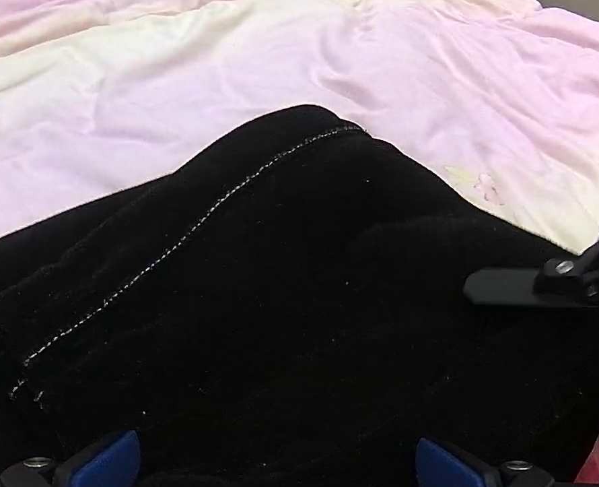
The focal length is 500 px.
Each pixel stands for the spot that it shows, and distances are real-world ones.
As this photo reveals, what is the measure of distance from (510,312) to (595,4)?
174.8cm

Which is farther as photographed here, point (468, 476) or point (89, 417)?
point (89, 417)

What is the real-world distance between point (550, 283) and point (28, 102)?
37.9cm

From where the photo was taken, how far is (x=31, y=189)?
26.9 cm

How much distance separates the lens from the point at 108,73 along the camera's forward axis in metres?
0.382

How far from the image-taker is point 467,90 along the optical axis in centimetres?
38.0

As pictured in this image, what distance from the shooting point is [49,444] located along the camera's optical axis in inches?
6.11

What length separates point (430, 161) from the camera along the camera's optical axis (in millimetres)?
292

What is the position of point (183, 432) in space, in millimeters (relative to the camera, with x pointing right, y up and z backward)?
(-39, -62, -156)

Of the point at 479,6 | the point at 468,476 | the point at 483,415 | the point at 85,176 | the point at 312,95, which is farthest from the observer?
the point at 479,6

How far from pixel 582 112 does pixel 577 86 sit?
0.200ft

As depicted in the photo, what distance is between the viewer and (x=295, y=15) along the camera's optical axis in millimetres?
485

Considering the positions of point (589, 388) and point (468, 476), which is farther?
point (589, 388)

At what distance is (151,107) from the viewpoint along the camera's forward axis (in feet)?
1.109

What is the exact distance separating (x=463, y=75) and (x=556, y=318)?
0.302 m

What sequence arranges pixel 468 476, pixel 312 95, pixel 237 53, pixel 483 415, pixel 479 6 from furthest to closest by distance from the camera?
pixel 479 6 > pixel 237 53 > pixel 312 95 > pixel 483 415 > pixel 468 476

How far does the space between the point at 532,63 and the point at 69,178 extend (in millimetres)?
459

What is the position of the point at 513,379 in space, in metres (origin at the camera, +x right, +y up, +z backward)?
(0.076, -0.045, -0.160)

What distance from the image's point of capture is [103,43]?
16.82 inches

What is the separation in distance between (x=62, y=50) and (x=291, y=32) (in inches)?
8.48

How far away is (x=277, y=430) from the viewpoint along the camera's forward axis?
15.6 cm

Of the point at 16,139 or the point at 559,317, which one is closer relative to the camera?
the point at 559,317

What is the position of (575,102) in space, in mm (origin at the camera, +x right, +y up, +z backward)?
(267, 146, -425)
